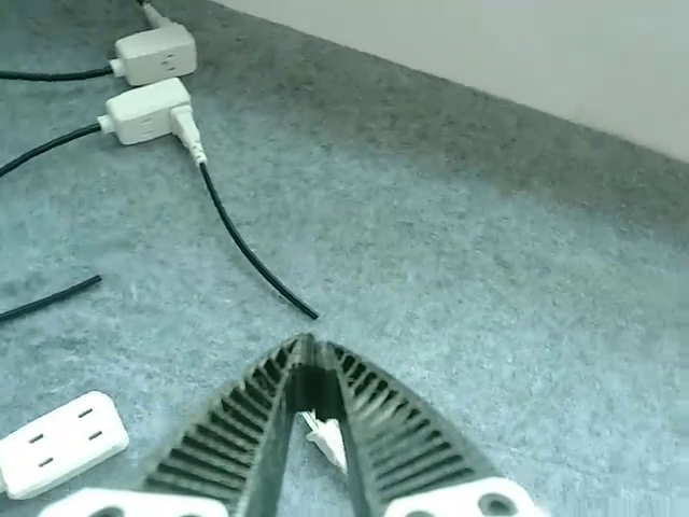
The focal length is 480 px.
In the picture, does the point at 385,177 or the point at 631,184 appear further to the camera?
the point at 631,184

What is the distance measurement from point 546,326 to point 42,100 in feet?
1.218

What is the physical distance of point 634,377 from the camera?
0.339m

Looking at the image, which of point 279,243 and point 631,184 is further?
point 631,184

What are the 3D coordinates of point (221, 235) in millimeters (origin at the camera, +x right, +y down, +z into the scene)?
(-86, -15, 307)

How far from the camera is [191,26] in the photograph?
38.4 cm

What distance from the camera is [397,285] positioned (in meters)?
0.323

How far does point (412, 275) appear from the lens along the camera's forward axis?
13.00 inches

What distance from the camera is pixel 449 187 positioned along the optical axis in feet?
1.230

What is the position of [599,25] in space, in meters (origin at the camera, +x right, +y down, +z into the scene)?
(0.183, -0.177, 0.368)

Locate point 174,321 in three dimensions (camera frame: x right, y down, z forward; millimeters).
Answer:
(-103, 35, 276)

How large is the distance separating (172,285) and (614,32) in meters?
0.368

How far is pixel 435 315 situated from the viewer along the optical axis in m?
0.321

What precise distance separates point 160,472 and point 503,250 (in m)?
0.315

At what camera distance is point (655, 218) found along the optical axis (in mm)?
421

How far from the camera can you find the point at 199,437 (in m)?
0.089

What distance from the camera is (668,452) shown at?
319 millimetres

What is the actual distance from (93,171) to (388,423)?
286 mm

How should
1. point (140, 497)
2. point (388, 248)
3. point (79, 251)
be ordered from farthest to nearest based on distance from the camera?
point (388, 248) > point (79, 251) > point (140, 497)

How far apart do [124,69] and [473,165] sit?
0.264 m

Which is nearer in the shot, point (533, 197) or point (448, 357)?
point (448, 357)

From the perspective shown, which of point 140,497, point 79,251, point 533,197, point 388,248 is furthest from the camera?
point 533,197

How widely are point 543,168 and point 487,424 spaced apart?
0.741 ft
